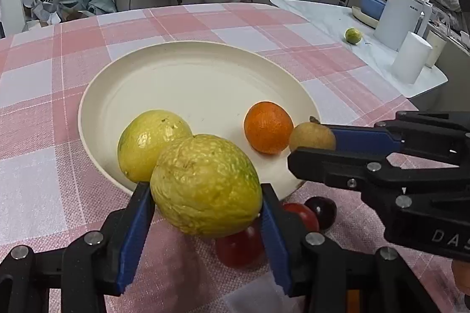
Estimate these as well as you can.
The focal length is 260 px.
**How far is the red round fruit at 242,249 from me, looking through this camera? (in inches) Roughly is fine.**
Approximately 5 in.

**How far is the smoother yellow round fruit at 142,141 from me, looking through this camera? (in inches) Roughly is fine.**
Approximately 5 in.

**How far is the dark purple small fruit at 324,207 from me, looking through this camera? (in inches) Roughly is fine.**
Approximately 6 in.

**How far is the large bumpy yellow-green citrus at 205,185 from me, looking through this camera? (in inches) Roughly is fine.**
Approximately 4 in.

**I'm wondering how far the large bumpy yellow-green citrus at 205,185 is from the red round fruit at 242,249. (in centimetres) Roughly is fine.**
Approximately 6 cm.

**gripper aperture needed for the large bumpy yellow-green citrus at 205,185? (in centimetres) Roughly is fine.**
Approximately 4 cm.

